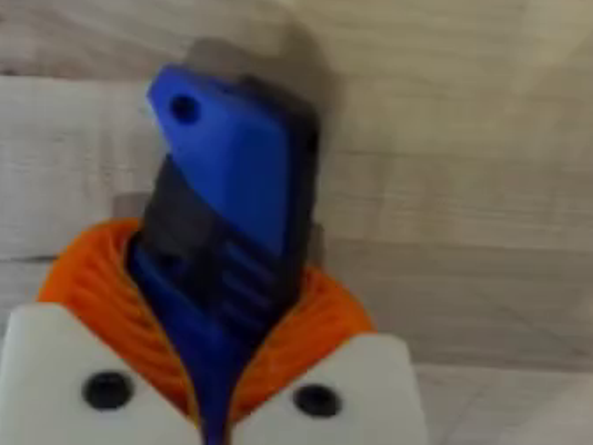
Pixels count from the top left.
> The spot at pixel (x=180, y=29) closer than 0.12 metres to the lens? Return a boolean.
False
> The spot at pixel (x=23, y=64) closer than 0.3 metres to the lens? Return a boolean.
True
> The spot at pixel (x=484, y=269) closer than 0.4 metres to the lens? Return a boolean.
True
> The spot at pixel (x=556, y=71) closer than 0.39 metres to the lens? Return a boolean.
True
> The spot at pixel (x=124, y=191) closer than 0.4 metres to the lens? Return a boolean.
True
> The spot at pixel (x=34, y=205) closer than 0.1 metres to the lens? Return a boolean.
False
